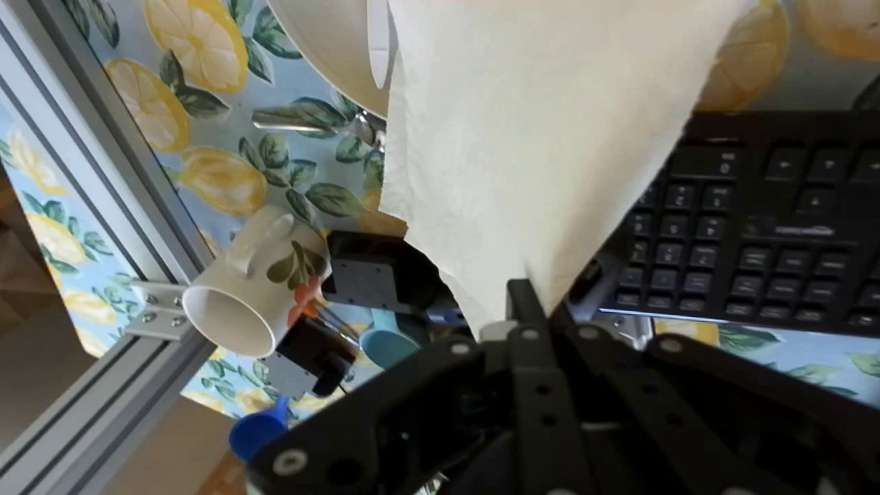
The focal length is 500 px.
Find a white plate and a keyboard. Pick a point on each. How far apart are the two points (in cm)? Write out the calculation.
White plate: pixel (325, 25), depth ≈ 28.3 cm
Keyboard: pixel (750, 224), depth ≈ 28.2 cm
Offset across the image ≈ 26.2 cm
Depth offset = 28.3 − 28.2 = 0.1 cm
Total distance = √(offset across the image² + depth offset²) = √(26.2² + 0.1²) = 26.2 cm
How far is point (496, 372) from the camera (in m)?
0.122
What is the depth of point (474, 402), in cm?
12.2
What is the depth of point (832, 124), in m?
0.247
